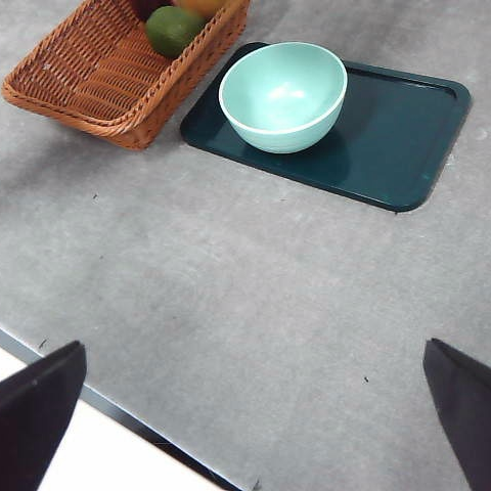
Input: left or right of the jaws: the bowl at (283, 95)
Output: Right
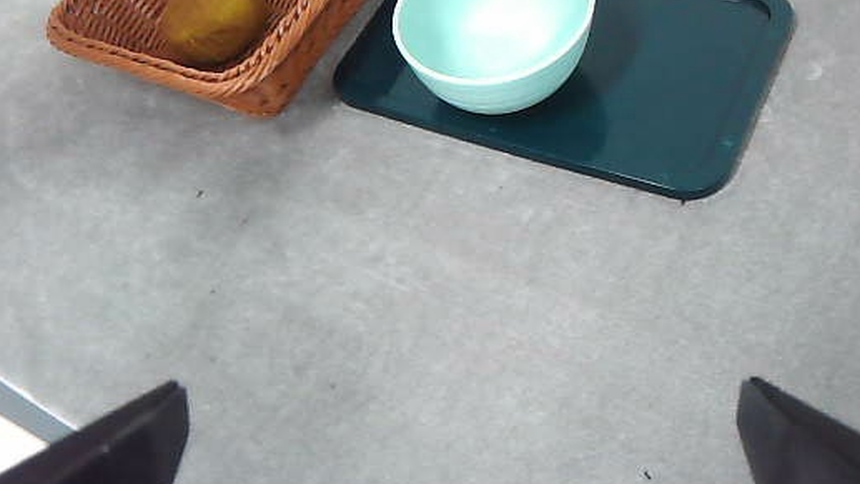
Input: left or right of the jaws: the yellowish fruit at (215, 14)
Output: Left
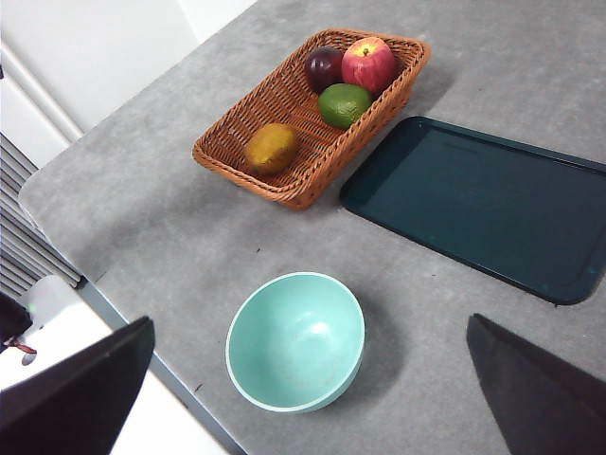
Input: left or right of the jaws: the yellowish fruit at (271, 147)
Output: Left
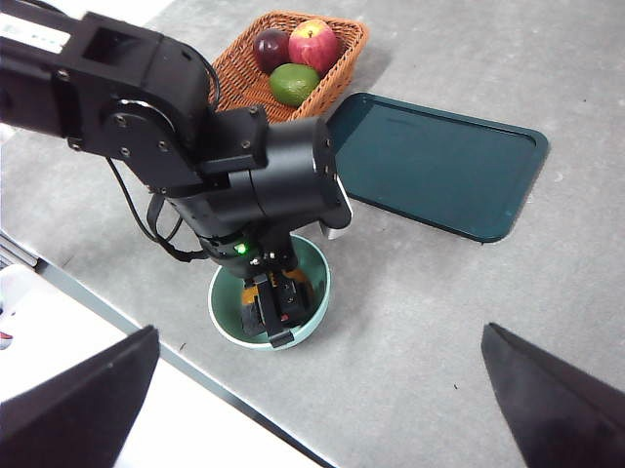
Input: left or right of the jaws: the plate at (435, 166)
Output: Right
